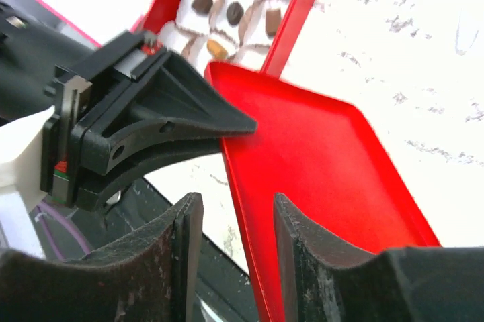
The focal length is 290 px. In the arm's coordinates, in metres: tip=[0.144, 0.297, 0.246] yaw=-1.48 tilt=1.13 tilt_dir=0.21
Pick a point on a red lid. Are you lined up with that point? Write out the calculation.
Red lid: at (312, 157)
Spot straight below the gripper: (254, 205)
Gap right in the image ≈ 0.034 m
Gap up in the image ≈ 0.045 m
Image right, in the arm's axes = (cos(yaw), sin(yaw)) = (cos(-1.48), sin(-1.48)) = (0.091, -0.996)
Image up, in the arm's axes = (-sin(yaw), cos(yaw)) = (0.996, 0.091)
Move = gap right × image right + gap up × image up = 0.034 × (0.091, -0.996) + 0.045 × (0.996, 0.091) = (0.048, -0.030) m
Target = tip + move = (0.144, 0.297) + (0.048, -0.030) = (0.192, 0.267) m
Distance to move = √(0.048² + (-0.030)²) = 0.057 m
Lined up (within 0.02 m)? 0.057 ≥ 0.02, so no
